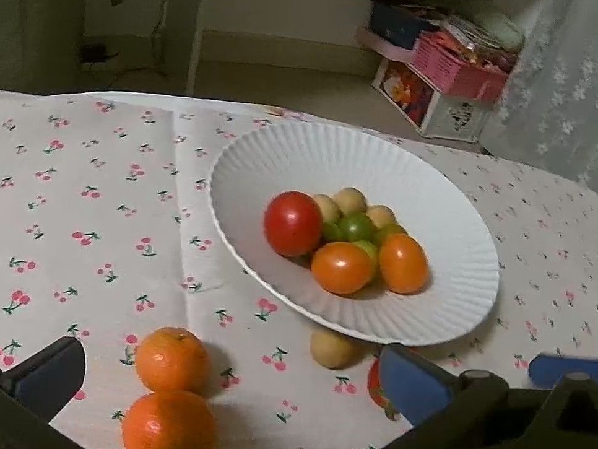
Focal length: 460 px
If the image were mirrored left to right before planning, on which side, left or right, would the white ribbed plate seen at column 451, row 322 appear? left
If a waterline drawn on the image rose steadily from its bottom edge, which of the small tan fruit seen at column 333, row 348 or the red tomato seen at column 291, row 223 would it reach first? the small tan fruit
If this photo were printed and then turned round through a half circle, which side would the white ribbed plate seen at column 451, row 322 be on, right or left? left
